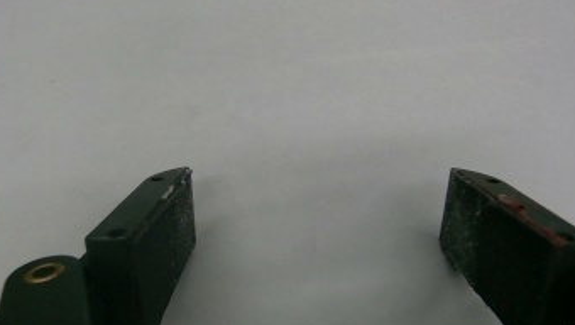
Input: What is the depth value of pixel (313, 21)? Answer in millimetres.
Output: 188 mm.
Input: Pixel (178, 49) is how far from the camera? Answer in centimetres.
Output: About 17.9 cm.
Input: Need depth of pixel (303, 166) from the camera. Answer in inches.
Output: Around 6.1 in.
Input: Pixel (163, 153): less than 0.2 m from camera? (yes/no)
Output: Yes
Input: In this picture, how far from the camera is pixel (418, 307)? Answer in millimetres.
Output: Looks like 133 mm.
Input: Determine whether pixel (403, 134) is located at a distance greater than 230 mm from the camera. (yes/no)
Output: No
